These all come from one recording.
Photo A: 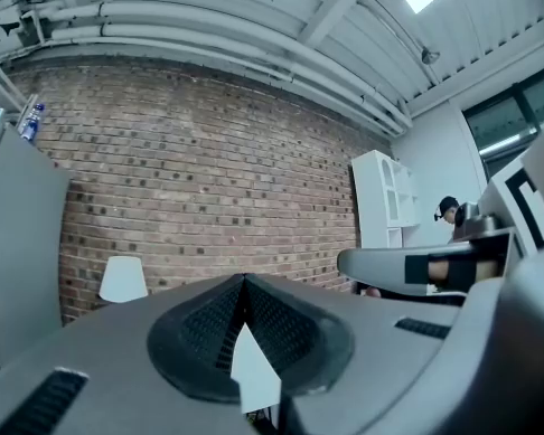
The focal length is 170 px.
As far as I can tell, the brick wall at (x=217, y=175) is 96 centimetres from the camera.
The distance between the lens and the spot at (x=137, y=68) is 70 centimetres.
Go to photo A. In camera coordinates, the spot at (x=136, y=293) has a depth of 56 centimetres.
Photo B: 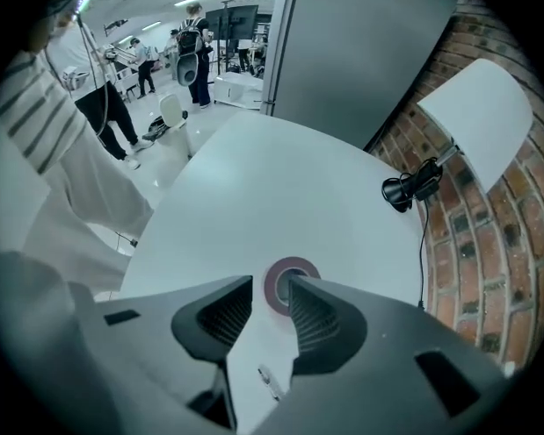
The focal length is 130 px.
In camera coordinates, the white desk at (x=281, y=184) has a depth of 23 centimetres.
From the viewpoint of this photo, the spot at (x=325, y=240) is 20 centimetres away.
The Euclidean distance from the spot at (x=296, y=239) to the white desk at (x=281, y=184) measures 10 centimetres.
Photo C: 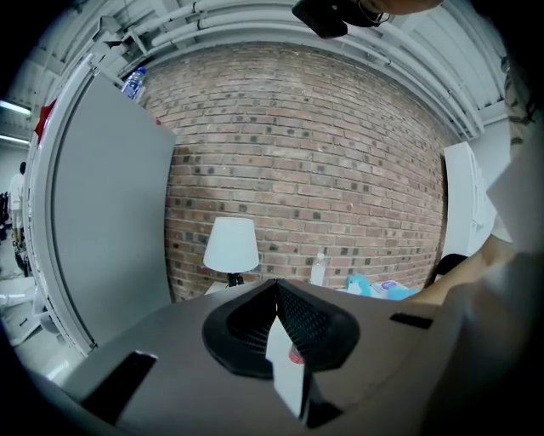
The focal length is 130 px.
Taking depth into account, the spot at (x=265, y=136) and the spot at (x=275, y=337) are 84 centimetres apart.
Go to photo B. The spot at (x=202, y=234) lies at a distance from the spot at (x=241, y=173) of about 12 centimetres.
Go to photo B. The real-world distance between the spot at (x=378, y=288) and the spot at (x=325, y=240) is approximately 13 centimetres.
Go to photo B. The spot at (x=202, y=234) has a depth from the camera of 17 centimetres.
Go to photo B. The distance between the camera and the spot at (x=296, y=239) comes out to 19 centimetres.
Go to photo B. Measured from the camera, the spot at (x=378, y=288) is 18 centimetres away.
